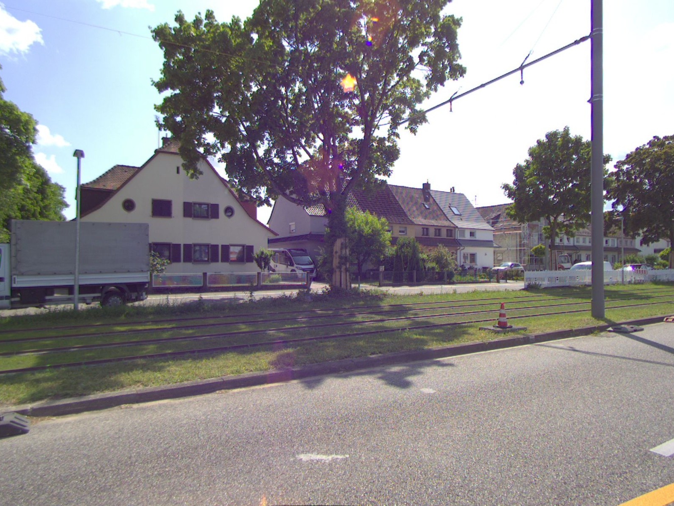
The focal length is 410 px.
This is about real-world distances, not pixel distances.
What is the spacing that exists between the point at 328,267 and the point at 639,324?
1099 cm

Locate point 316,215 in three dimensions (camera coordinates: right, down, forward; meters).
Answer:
(-1.89, -3.33, 38.16)

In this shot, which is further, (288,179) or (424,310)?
(288,179)

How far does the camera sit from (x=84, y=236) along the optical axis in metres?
12.6

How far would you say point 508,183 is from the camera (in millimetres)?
28452

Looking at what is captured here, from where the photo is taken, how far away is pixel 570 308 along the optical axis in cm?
1369

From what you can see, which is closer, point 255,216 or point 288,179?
point 288,179

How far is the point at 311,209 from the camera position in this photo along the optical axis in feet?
125

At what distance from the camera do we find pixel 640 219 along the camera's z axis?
38822 mm

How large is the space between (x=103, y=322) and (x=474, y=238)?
4574 centimetres

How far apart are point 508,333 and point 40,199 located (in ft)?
141

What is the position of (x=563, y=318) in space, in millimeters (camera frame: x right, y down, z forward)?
(5633, 1571, 10638)

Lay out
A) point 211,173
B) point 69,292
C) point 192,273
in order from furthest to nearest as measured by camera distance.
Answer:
1. point 211,173
2. point 192,273
3. point 69,292

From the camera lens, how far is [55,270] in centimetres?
1212

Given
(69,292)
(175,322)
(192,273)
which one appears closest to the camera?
(175,322)

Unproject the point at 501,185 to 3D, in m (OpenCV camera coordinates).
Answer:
(11.08, -4.34, 28.59)

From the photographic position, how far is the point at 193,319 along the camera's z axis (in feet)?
35.6

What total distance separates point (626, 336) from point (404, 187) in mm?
41870

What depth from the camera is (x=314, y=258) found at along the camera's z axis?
36018 mm

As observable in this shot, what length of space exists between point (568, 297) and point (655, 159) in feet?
86.7

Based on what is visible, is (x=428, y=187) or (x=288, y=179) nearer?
(x=288, y=179)

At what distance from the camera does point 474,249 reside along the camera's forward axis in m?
50.3

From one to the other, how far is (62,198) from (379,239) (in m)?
33.3
